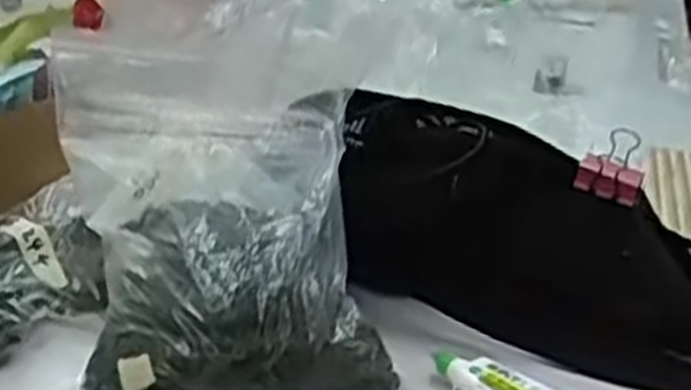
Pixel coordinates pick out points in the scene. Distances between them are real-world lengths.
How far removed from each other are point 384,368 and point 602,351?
0.119 m

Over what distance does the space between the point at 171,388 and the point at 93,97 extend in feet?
0.522

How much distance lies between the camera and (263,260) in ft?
1.538

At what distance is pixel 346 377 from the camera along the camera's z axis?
0.476 metres

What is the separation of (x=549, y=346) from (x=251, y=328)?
0.547 ft

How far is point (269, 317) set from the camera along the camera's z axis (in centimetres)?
46.5

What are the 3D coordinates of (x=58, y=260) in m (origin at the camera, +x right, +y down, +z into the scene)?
(-0.148, 0.034, 0.507)

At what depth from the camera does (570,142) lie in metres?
0.841

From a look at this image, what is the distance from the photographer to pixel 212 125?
52.1cm

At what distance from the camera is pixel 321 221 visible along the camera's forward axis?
0.484 metres

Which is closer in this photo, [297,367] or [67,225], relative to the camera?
[297,367]

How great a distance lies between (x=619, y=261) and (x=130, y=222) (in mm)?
254

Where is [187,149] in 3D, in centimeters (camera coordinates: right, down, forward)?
(-8.3, -2.4, 51.7)

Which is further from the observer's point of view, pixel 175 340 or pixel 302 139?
pixel 302 139

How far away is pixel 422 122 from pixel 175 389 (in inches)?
7.86

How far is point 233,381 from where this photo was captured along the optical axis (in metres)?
0.460

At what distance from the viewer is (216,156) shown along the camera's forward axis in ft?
1.688

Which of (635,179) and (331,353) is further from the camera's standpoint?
(635,179)

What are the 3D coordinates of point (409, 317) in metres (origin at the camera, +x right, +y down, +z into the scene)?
(0.036, 0.069, 0.560)

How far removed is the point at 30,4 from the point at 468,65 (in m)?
0.446

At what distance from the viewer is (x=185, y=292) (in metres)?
0.462
